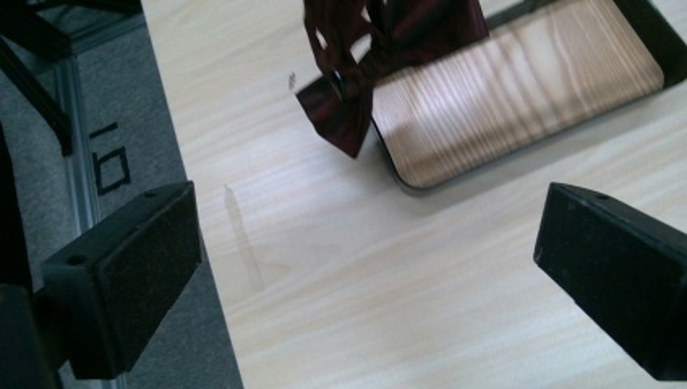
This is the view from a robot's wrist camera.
depth from camera for point x=593, y=42
Options: 13 cm | 47 cm | 88 cm | 25 cm
=> 25 cm
depth from camera for point x=248, y=98
Options: 4 cm | 30 cm | 15 cm | 7 cm
=> 30 cm
depth from camera for point x=524, y=362
Options: 36 cm | 23 cm
=> 23 cm
depth from camera for point x=592, y=112
Options: 24 cm | 50 cm | 12 cm
=> 24 cm
depth from camera for point x=409, y=276
Options: 16 cm | 25 cm | 10 cm
=> 25 cm
depth from camera for point x=610, y=350
Options: 22 cm | 6 cm | 3 cm | 11 cm
=> 22 cm
